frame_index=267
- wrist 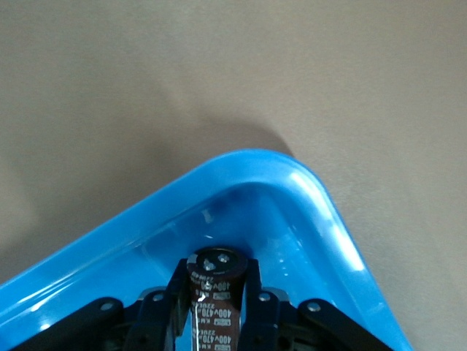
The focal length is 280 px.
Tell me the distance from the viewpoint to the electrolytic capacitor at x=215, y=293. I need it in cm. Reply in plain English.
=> Close to 12.6 cm.
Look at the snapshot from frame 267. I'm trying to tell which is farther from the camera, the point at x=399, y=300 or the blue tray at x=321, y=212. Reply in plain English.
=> The point at x=399, y=300 is further away.
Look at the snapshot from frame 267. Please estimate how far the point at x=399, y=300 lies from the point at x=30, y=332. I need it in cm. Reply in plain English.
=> Roughly 22.6 cm.
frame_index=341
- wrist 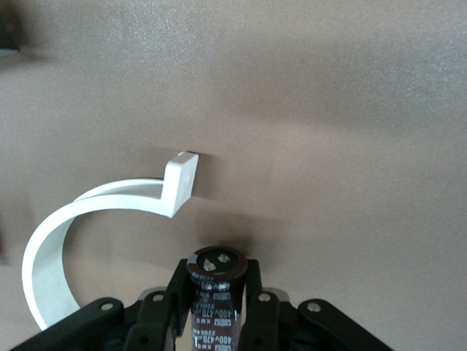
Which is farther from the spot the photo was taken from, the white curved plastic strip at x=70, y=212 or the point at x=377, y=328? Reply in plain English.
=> It would be the point at x=377, y=328.
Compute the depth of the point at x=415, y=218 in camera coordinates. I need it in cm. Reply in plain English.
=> About 13.9 cm from the camera.
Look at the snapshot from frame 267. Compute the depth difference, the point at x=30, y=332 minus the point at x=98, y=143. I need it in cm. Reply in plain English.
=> About 3.1 cm further away.
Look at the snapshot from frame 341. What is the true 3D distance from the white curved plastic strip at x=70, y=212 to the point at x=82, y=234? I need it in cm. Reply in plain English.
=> 4.2 cm or so.
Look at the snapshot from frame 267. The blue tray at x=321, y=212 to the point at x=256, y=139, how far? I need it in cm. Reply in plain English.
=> Around 4.8 cm, point to point.
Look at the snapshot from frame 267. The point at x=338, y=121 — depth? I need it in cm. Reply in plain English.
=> Close to 13.9 cm.
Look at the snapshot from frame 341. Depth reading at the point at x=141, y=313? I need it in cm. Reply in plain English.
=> 10.3 cm.
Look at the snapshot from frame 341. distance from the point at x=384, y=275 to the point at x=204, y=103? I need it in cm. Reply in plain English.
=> The distance is about 13.2 cm.
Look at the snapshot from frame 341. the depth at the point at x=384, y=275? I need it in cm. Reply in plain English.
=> It's about 15.5 cm away.
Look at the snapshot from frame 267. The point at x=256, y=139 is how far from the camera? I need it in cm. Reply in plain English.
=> Somewhere near 14.2 cm.
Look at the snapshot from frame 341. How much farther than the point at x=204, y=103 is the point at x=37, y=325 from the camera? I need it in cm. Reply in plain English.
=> Estimated 8.8 cm.
